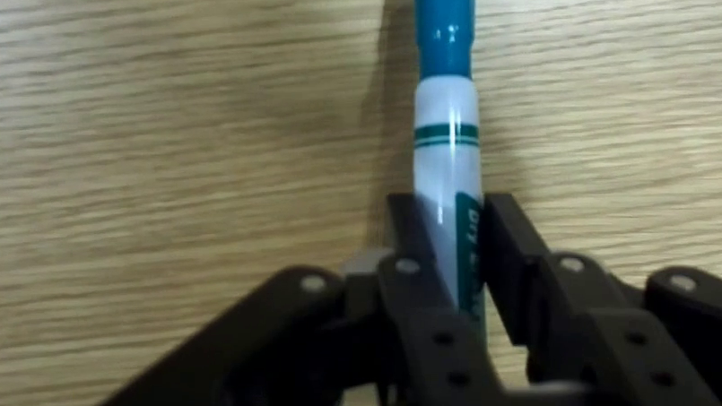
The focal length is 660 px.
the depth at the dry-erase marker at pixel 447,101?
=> Its depth is about 17 cm.
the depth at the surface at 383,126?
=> Its depth is about 21 cm.
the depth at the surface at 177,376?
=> Its depth is about 10 cm.
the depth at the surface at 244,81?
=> Its depth is about 20 cm.
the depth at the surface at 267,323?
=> Its depth is about 11 cm.
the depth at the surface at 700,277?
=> Its depth is about 12 cm.
